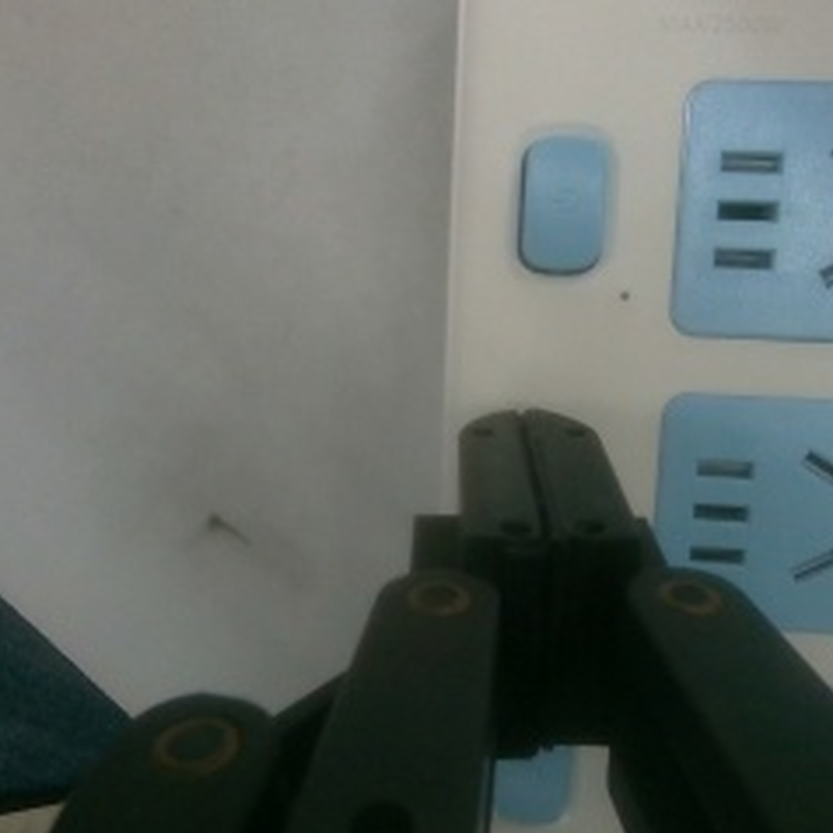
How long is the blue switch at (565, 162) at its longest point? Roughly 1.8 cm.
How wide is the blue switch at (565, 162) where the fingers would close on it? I'd estimate 1.1 cm.
